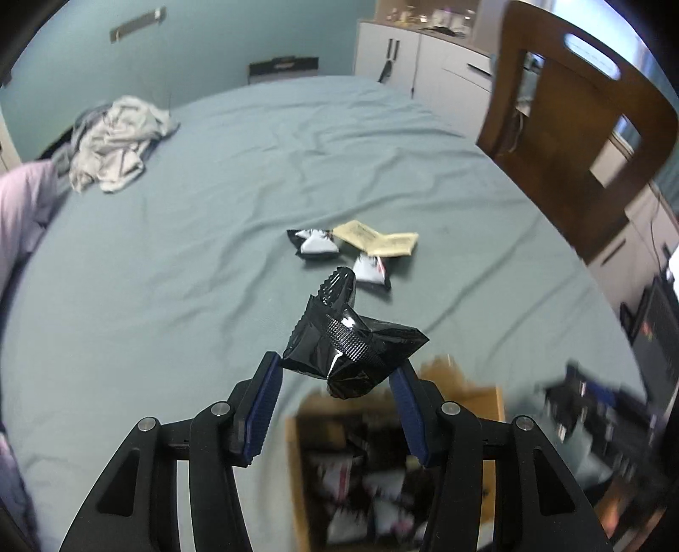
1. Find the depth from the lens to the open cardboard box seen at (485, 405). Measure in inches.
8 in.
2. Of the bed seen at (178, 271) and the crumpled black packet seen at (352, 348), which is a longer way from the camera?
The bed.
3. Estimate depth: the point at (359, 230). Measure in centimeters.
32 cm.
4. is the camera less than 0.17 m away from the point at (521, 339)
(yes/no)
No.
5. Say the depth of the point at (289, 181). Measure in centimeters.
38 cm.
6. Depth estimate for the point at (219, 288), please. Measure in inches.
11 in.
